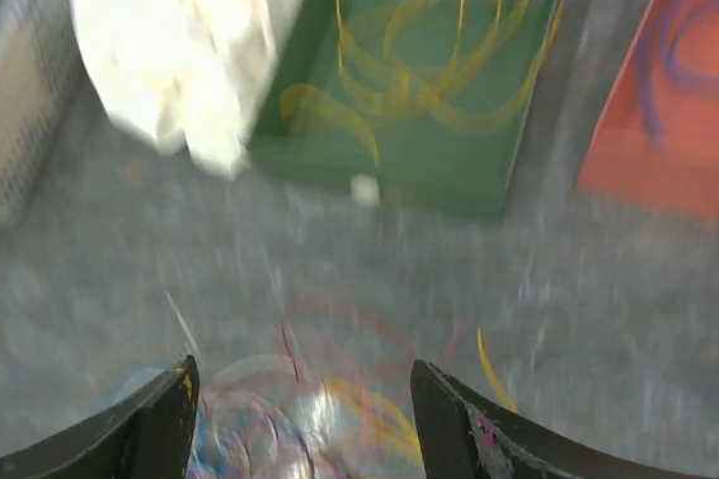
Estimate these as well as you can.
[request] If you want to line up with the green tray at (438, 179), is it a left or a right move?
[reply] right
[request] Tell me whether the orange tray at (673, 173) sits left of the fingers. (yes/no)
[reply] no
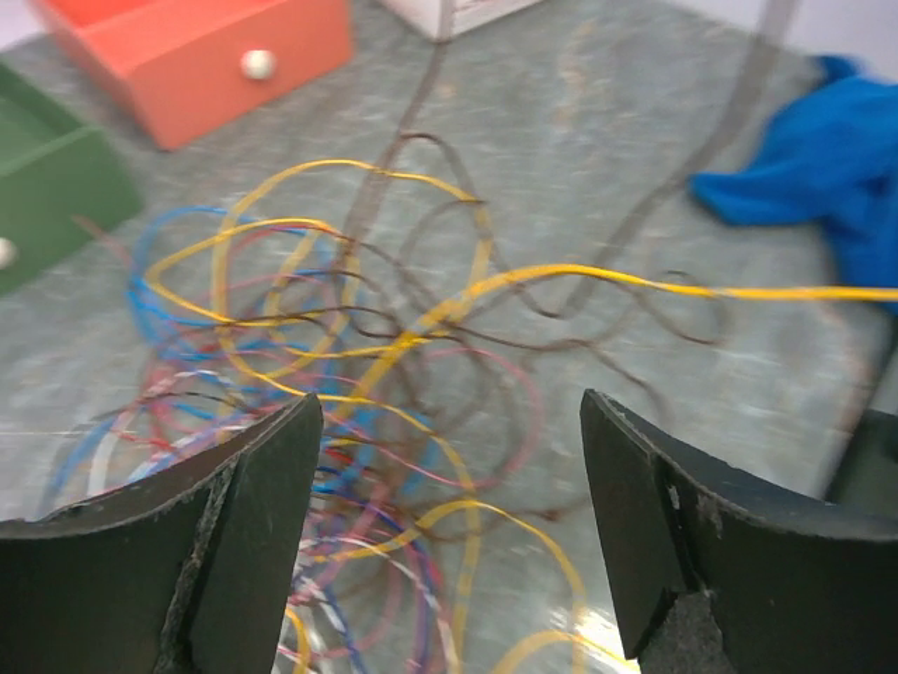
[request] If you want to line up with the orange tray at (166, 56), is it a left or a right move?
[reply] left
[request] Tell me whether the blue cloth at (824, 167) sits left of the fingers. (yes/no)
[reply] no
